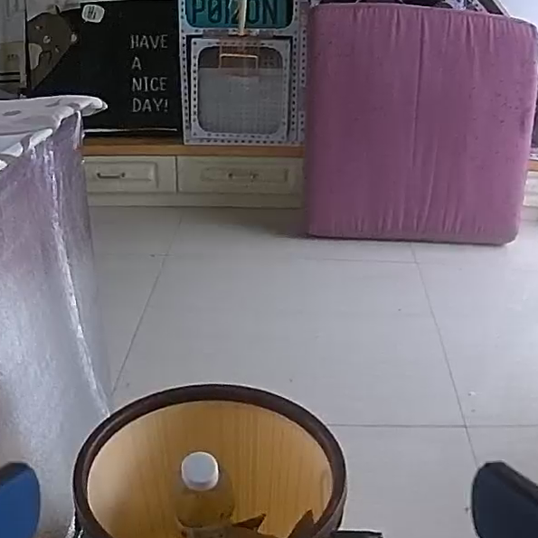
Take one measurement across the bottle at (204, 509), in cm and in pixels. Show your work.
True size ≈ 5.7 cm
Edge pixels: (174, 504), (233, 514)
Apparent size = √((233 − 174)² + (514 − 504)²) = 60 px
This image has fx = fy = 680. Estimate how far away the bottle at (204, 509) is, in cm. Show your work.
Distance = focal length × true size / apparent size = 680 × 5.7 / 60 = 64.6 cm
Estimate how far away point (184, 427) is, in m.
0.685
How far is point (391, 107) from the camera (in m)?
1.977
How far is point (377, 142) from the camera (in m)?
2.030
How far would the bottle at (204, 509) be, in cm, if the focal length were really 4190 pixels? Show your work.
Distance = focal length × true size / apparent size = 4190 × 5.7 / 60 = 398.1 cm
